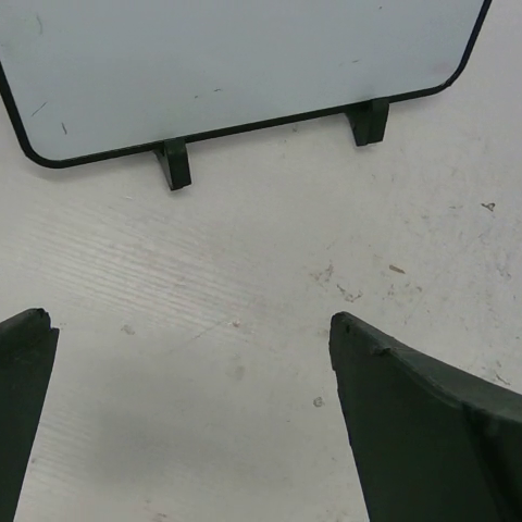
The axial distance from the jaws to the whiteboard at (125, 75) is 16 cm.
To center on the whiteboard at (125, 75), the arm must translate left.
